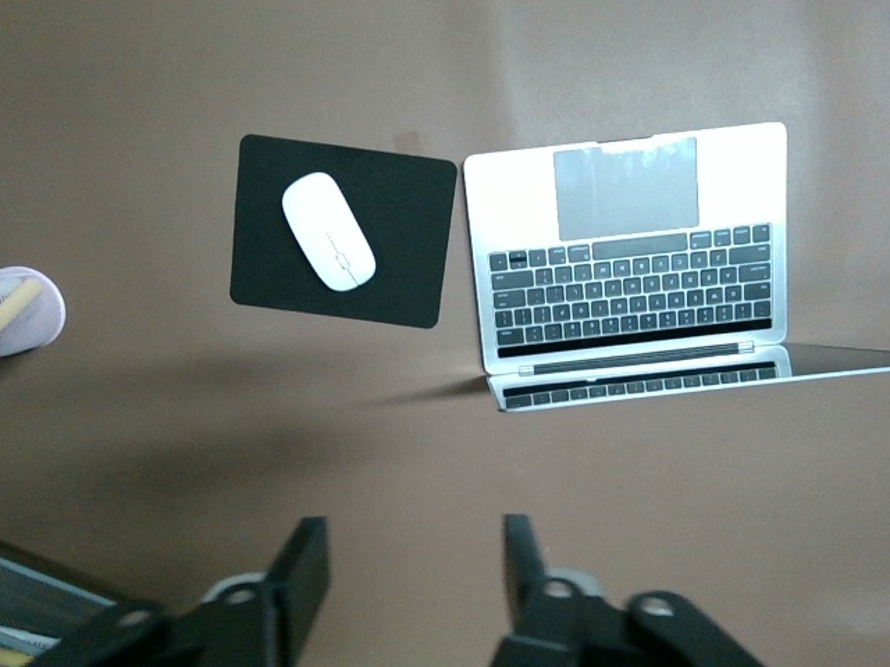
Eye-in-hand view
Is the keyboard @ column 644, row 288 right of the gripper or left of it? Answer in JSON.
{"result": "right"}

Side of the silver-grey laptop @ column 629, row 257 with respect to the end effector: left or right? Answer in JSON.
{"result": "right"}

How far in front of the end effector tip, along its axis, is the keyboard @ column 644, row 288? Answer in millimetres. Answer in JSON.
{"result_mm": 367}

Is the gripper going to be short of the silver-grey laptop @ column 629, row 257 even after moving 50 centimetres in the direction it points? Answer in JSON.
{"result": false}

